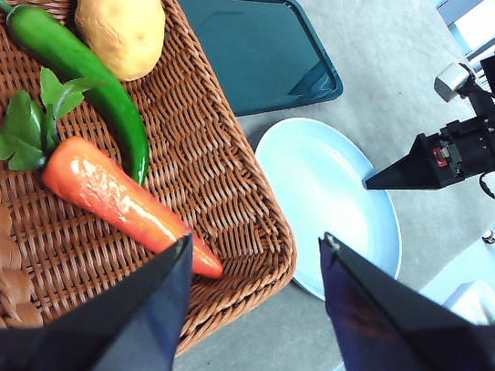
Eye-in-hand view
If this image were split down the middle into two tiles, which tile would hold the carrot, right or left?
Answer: Left.
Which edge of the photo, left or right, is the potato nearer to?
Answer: Left.
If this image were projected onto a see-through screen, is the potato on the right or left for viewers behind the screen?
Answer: Right.
